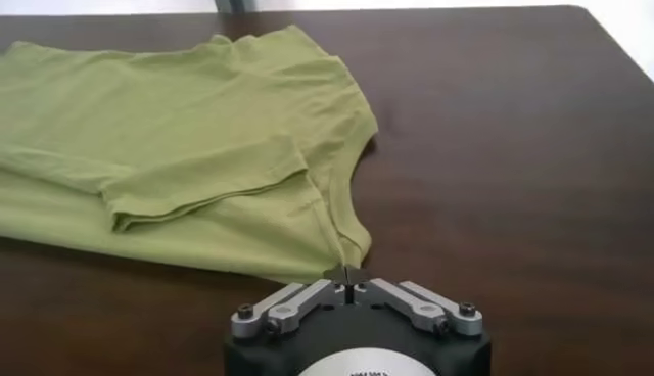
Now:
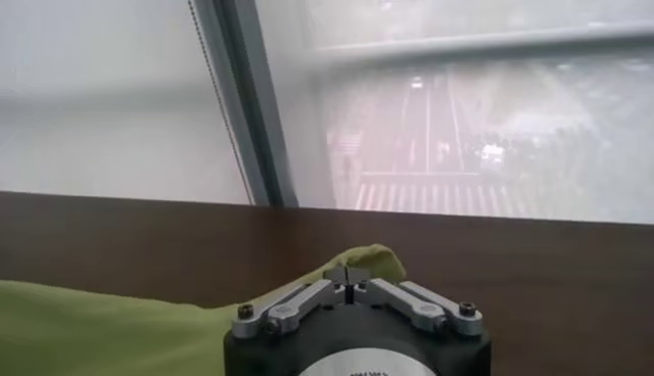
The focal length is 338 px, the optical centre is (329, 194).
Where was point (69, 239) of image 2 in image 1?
[71, 41]
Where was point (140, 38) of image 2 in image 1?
out of view
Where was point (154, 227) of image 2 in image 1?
[146, 29]
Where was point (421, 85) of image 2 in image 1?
out of view
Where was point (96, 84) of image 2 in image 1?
out of view
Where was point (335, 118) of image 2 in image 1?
out of view
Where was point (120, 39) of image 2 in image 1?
out of view
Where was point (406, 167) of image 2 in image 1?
out of view
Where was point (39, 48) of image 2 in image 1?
out of view
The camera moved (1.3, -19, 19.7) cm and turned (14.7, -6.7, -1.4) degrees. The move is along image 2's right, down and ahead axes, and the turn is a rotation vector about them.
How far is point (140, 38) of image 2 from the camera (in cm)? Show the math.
In image 1: out of view, so can't triangulate
Estimated depth ≈ 60.5 cm
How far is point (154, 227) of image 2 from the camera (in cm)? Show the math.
In image 1: (146, 29)
Lens distortion: small
Corrected for the turn = (146, 29) rotated by (-14.7, 6.7, 1.4) degrees = (209, 128)
Shift in y = 128 - 227 = -99 px
Pixels from centre = 128 - 194 = -66 px
Depth = (focal length · move down - pixels from centre · move ahead) / shift = (338 · (-19) - (-66) · 19.7) / (-99) = (-6422 - (-1300.2)) / (-99) = -5121.8 / (-99) = 51.7 cm
